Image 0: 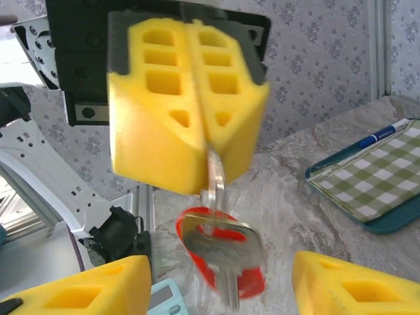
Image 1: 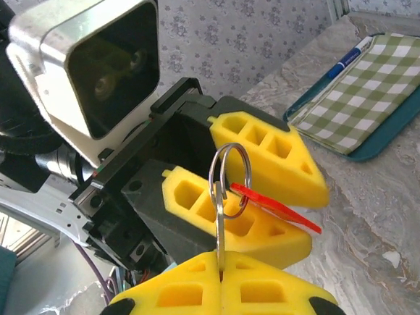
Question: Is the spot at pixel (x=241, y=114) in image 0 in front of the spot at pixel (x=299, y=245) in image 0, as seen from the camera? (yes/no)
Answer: Yes.

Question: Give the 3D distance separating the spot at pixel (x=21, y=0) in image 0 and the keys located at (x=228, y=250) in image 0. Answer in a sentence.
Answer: They're about 72.9 centimetres apart.

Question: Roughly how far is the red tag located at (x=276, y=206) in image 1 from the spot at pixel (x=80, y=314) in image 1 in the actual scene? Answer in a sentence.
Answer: It's about 62.9 centimetres.

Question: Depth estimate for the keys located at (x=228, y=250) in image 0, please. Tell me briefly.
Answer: About 8.2 centimetres from the camera.

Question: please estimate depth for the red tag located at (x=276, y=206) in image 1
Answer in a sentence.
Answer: I'd say 10.6 centimetres.

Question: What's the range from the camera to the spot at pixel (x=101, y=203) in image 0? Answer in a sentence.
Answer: The camera is 47.3 centimetres from the spot at pixel (x=101, y=203) in image 0.

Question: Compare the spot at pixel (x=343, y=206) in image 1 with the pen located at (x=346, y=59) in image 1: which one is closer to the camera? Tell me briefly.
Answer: Closer: the spot at pixel (x=343, y=206) in image 1

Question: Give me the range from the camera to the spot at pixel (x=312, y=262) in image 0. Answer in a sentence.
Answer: The depth is 7.7 centimetres.

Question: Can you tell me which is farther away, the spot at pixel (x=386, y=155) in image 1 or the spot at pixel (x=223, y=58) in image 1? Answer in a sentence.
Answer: I'd go with the spot at pixel (x=223, y=58) in image 1.

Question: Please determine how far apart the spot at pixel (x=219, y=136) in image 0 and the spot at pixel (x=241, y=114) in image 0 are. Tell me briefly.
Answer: About 1.2 centimetres, straight-line.

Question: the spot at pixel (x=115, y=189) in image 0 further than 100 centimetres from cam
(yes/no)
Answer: No.

